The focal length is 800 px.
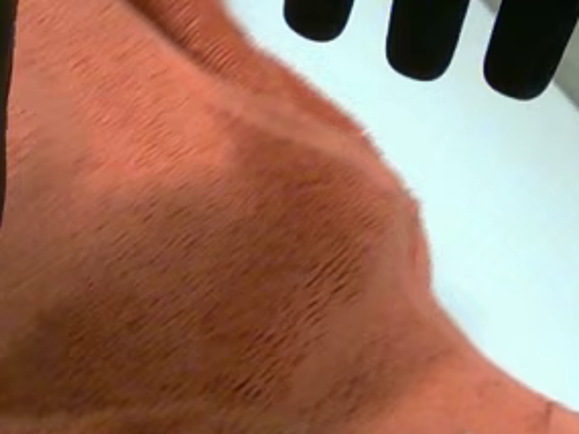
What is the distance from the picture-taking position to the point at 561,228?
0.428 meters

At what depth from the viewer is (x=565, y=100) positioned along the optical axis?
0.599 metres

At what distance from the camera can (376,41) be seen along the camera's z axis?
0.437 meters

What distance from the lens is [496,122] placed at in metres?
0.472

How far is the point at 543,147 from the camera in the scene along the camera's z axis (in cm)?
49.4

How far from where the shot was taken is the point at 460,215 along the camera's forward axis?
1.206 feet

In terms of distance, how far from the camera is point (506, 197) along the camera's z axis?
0.410m
